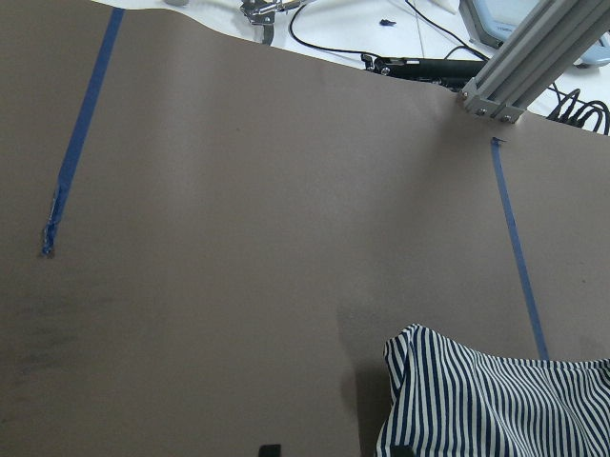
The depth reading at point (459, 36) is 76.4 cm.
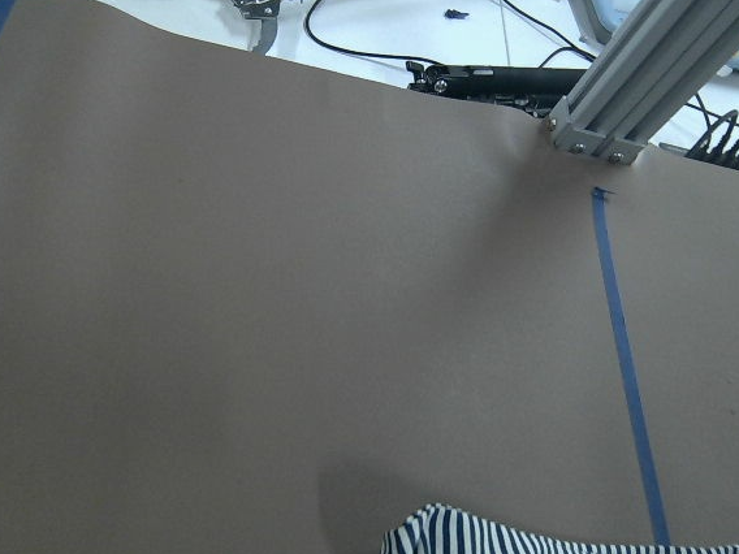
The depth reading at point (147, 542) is 25.5 cm.
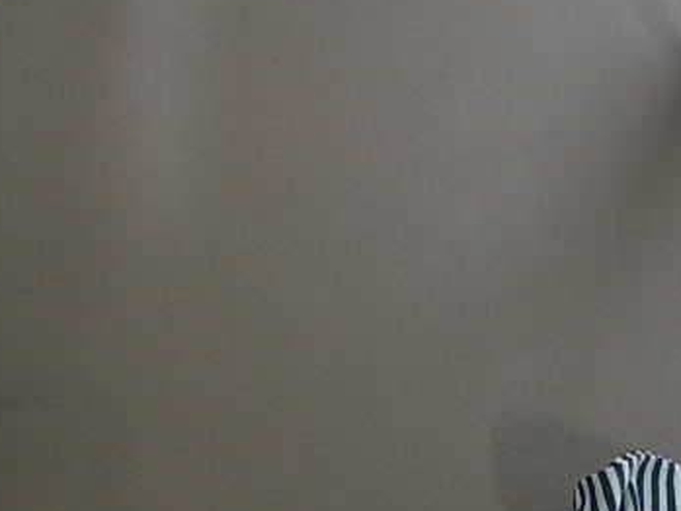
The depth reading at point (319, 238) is 36.8 cm.
